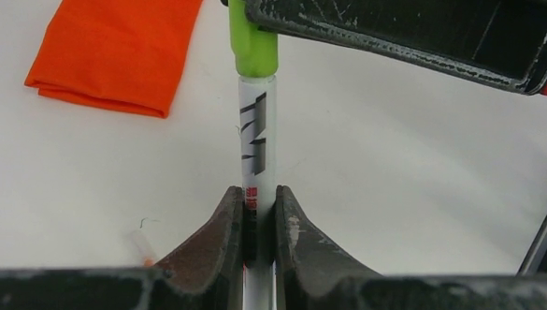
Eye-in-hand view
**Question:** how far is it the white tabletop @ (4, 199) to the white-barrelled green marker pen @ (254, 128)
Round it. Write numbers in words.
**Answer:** thirty-seven centimetres

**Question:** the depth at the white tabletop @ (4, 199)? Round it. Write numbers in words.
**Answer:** thirty-seven centimetres

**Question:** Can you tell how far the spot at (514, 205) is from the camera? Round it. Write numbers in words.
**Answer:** forty-four centimetres

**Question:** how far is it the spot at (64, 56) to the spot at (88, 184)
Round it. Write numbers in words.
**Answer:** fourteen centimetres

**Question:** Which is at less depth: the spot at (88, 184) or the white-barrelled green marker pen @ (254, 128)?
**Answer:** the white-barrelled green marker pen @ (254, 128)

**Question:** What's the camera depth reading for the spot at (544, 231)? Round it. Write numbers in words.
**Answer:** forty-three centimetres

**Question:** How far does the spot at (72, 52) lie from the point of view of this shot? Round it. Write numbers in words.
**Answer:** forty-three centimetres

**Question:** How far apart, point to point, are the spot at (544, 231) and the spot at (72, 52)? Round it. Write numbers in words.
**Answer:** fifty-four centimetres

